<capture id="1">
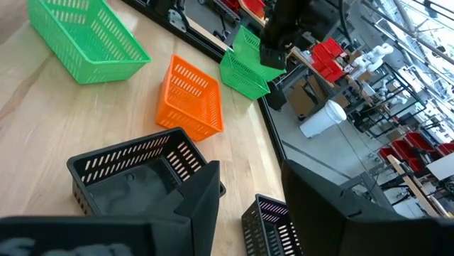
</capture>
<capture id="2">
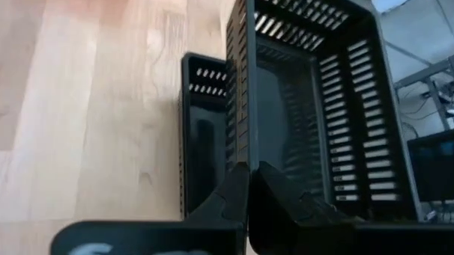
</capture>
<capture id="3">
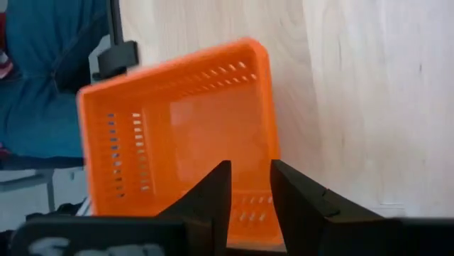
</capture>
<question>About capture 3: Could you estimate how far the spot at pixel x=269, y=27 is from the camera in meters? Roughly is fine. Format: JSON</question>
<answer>{"result_m": 0.2}</answer>
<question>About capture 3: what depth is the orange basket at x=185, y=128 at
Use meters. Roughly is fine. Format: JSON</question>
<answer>{"result_m": 0.2}</answer>
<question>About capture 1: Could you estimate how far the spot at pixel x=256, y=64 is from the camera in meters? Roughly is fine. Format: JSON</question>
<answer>{"result_m": 0.6}</answer>
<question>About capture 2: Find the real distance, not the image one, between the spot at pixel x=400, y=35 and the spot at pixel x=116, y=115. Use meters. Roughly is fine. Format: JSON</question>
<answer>{"result_m": 3.4}</answer>
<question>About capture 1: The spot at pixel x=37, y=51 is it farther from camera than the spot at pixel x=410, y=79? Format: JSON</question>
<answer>{"result": false}</answer>
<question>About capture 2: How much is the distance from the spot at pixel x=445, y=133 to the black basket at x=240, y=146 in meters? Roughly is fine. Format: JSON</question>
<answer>{"result_m": 2.2}</answer>
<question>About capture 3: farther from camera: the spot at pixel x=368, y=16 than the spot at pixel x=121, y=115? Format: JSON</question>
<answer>{"result": false}</answer>
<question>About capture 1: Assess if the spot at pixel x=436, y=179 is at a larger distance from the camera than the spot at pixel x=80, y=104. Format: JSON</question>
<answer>{"result": true}</answer>
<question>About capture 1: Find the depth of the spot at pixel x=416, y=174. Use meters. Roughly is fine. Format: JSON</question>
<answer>{"result_m": 2.5}</answer>
